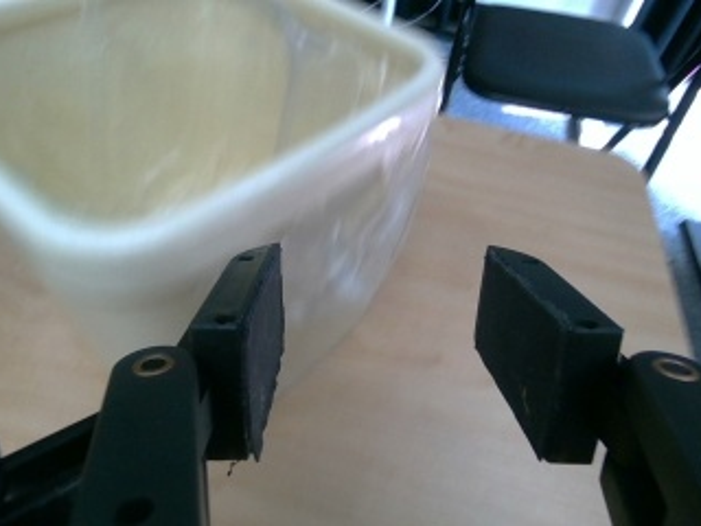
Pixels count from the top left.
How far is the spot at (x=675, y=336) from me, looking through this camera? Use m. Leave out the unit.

0.297

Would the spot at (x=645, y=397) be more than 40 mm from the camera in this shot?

Yes.

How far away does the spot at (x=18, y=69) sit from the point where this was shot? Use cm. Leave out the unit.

19.5

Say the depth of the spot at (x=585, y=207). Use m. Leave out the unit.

0.370

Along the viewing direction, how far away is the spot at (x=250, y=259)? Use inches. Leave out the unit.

3.8

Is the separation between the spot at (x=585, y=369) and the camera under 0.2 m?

Yes.

